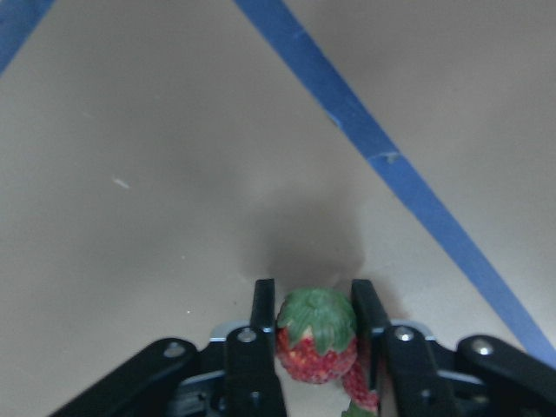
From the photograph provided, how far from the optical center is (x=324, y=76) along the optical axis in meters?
0.113

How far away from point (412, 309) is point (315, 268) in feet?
0.141

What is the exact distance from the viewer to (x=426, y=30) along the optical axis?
10.6cm

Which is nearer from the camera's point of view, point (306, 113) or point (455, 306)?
point (306, 113)

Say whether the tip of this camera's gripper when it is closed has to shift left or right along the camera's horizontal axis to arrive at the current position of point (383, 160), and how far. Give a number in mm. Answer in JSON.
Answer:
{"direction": "right", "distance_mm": 19}

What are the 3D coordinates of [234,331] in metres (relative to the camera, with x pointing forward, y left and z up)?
(0.115, 0.014, -0.035)

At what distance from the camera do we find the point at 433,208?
0.440 ft

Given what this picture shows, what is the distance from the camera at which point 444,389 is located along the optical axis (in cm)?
8.2

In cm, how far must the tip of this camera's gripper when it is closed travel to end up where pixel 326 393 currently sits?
5.8

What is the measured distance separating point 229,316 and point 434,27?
12.6cm

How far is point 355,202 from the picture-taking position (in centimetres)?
13.4

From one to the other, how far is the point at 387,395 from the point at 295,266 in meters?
0.060

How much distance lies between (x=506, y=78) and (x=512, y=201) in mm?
41

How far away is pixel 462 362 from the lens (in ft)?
0.348

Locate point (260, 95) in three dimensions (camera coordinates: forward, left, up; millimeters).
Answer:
(117, 7, 32)

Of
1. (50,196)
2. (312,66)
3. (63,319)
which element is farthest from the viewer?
(63,319)

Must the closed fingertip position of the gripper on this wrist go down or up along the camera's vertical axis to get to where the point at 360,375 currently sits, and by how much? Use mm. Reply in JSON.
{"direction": "down", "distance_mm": 23}

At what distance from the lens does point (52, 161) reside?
13.2 cm

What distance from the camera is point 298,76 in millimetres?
114

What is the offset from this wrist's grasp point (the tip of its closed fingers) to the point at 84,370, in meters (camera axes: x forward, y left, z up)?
(0.032, 0.106, -0.038)

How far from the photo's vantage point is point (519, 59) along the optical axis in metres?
0.108

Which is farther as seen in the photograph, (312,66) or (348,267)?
(348,267)

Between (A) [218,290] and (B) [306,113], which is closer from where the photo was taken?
(B) [306,113]

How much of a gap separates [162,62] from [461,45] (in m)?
0.081

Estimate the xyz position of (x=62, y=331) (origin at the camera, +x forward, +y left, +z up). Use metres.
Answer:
(0.177, 0.097, -0.054)

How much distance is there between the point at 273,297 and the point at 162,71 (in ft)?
0.262

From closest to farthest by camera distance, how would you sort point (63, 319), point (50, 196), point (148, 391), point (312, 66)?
point (148, 391) → point (312, 66) → point (50, 196) → point (63, 319)
